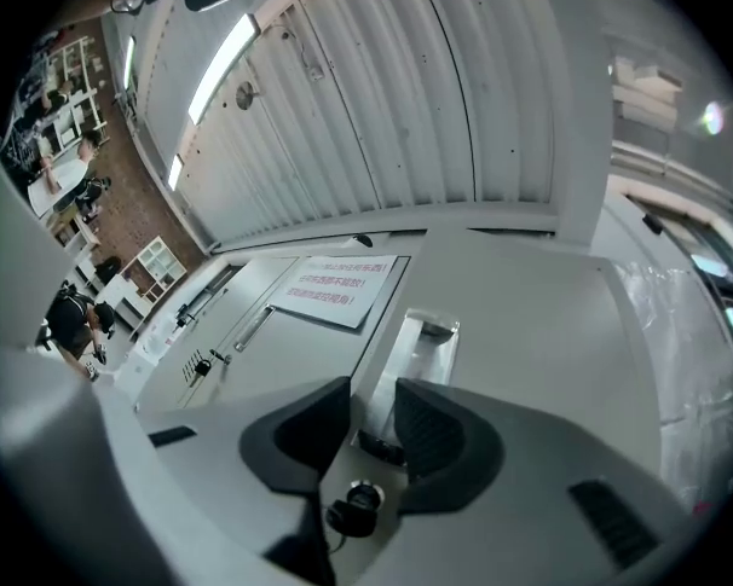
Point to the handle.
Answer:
(411,343)

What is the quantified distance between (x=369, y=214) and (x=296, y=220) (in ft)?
3.280

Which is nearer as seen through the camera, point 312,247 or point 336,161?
point 336,161

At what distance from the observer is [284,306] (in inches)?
12.01

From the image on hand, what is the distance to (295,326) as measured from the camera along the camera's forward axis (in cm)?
26.4

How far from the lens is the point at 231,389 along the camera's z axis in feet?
0.702

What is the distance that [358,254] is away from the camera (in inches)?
13.87

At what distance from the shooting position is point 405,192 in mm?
1222

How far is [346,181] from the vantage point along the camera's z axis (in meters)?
1.353

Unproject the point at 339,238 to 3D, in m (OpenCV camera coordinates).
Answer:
(-0.238, -0.474, 1.547)

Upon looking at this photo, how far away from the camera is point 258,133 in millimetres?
1240

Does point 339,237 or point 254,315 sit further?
point 339,237

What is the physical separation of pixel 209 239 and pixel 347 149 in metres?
4.318

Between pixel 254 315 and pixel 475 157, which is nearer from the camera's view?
pixel 254 315

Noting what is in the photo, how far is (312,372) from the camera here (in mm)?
199

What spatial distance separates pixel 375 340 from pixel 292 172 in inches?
73.94

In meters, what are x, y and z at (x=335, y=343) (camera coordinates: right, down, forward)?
(-0.038, 0.063, 0.220)

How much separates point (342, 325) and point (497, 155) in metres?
1.292
